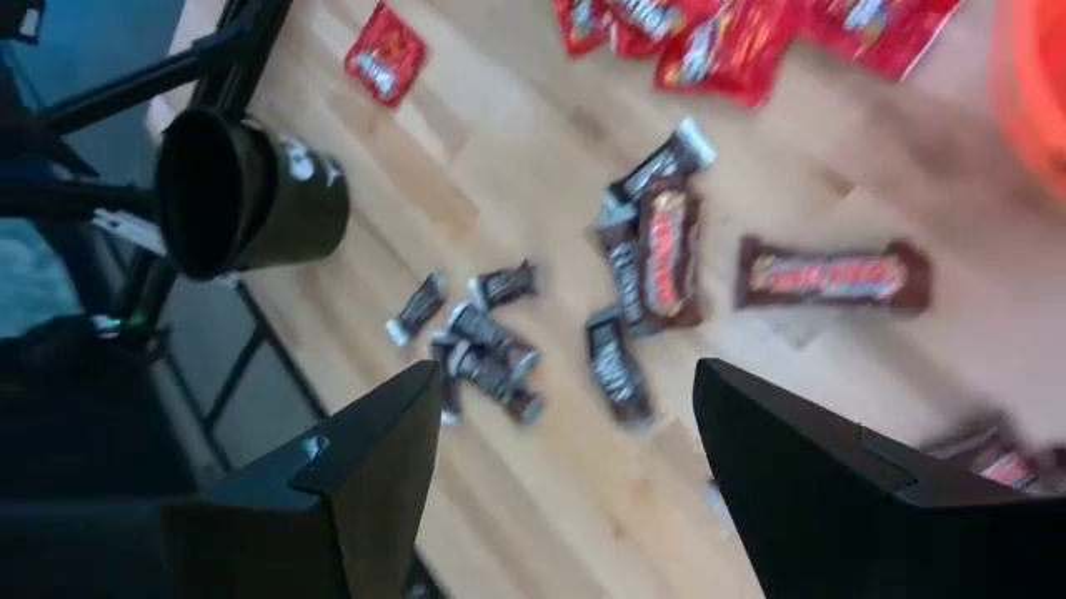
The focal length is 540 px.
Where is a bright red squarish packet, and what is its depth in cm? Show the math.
Position in the image: (387, 55)
Opposite edges: (361, 83), (410, 28)
Apparent size = sqrt((410 - 361)**2 + (83 - 28)**2) = 74 px
Real size ~ 6.8 cm
Depth = focal length * real size / apparent size = 540 * 6.8 / 74 = 49.6 cm
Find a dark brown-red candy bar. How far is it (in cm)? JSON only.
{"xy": [787, 277], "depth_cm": 29.7}
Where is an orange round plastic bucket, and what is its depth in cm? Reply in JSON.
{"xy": [1030, 75], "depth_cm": 17.1}
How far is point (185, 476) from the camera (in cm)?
231.1
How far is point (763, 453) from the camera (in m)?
0.08
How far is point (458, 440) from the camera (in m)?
0.46
